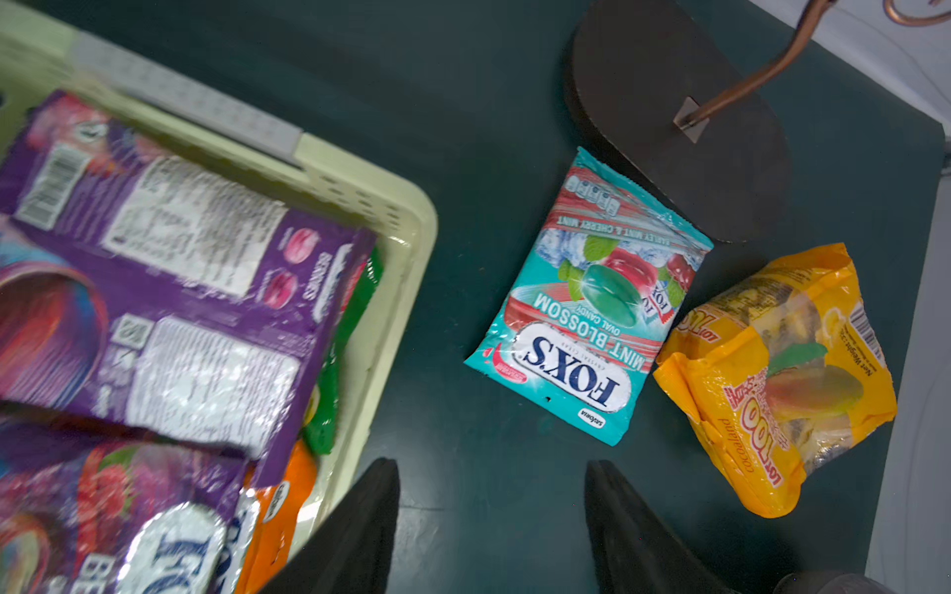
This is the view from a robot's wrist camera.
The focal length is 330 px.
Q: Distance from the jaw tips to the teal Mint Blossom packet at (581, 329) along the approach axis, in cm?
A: Something like 14 centimeters.
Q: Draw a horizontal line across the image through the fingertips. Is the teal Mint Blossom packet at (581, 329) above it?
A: Yes.
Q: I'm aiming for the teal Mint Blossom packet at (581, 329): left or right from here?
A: Hmm, right.
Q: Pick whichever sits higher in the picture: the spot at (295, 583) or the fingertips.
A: In the picture, the fingertips appear higher than the spot at (295, 583).
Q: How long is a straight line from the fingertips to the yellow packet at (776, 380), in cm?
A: My estimate: 26 centimeters.
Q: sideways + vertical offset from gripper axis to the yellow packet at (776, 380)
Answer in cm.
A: Move 21 centimeters right and 8 centimeters down.
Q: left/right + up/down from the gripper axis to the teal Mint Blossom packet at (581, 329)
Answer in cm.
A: You'd move 7 centimeters right and 4 centimeters down.
